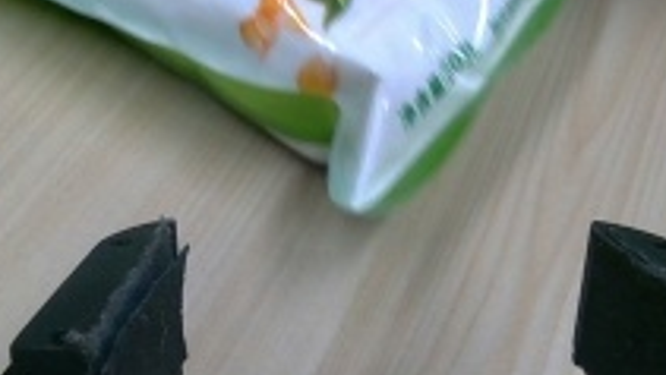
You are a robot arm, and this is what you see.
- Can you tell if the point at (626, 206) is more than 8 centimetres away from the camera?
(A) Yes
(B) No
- A
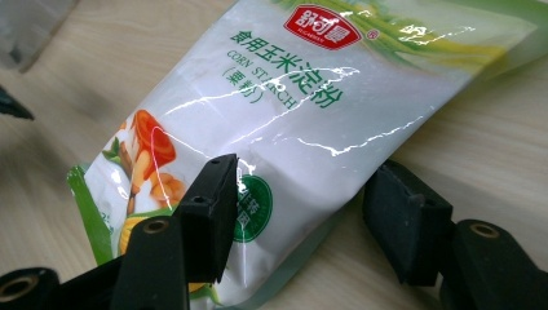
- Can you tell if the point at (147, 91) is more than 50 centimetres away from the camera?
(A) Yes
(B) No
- B
